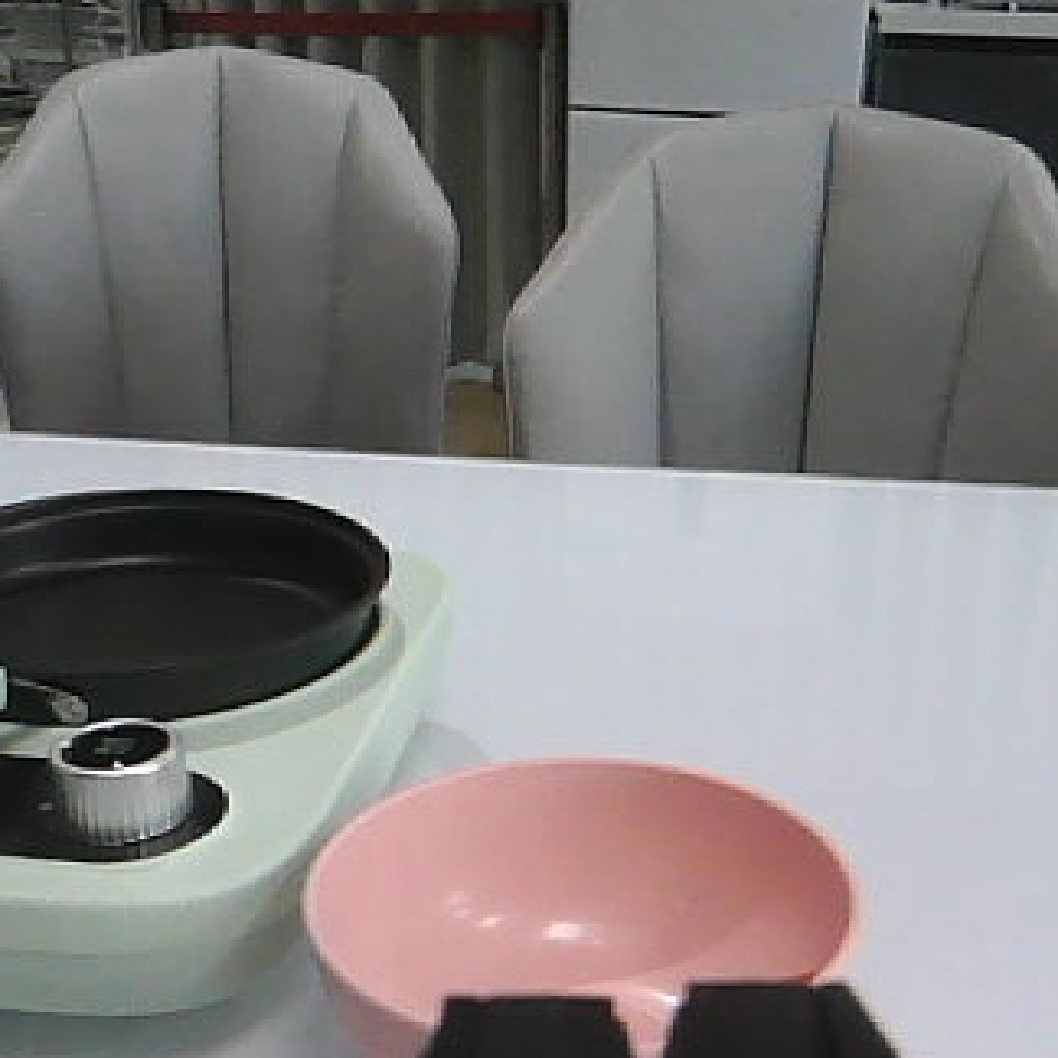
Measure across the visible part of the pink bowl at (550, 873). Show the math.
Actual span ≈ 12.8 cm
Opposite edges: (312, 934), (857, 906)
Span in pixels = sqrt((857 - 312)^2 + (934 - 906)^2) = 546 px
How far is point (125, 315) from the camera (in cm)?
174.8
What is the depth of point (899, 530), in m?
0.822
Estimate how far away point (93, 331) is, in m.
1.722
